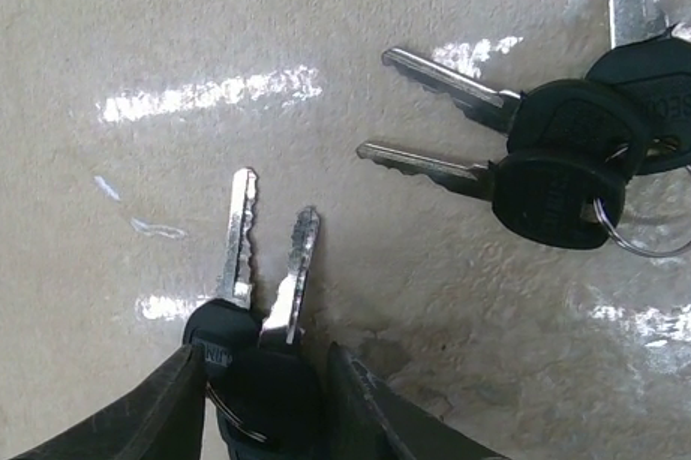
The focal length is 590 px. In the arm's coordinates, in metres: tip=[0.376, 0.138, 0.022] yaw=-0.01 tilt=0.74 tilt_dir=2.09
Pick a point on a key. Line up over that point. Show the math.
Key: pixel (582, 116)
Spot straight below the gripper: (264, 357)
Gap right in the image ≈ 0.065 m
Gap up in the image ≈ 0.058 m
Image right, in the arm's axes = (cos(yaw), sin(yaw)) = (cos(-0.01), sin(-0.01)) = (1.000, -0.010)
Image up, in the arm's axes = (-sin(yaw), cos(yaw)) = (0.010, 1.000)
Move = gap right × image right + gap up × image up = 0.065 × (1.000, -0.010) + 0.058 × (0.010, 1.000) = (0.066, 0.057) m
Goal = tip + move = (0.376, 0.138) + (0.066, 0.057) = (0.442, 0.195) m
Distance to move = √(0.066² + 0.057²) = 0.087 m
Already lined up (within 0.02 m)? 0.087 ≥ 0.02, so no
